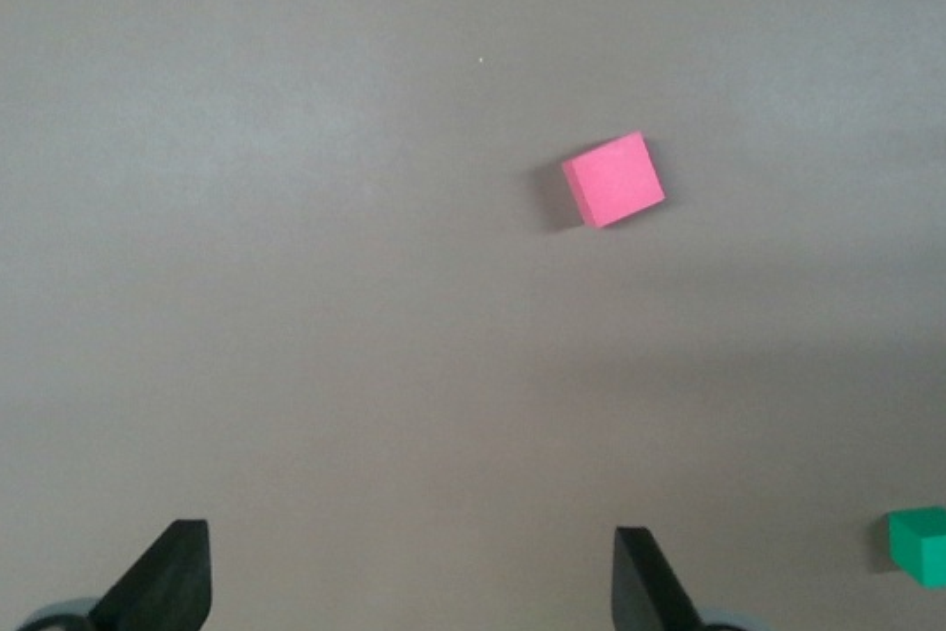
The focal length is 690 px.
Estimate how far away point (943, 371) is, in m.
0.632
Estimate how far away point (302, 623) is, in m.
0.695
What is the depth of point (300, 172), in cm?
61.8
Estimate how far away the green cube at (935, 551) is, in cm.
62.0
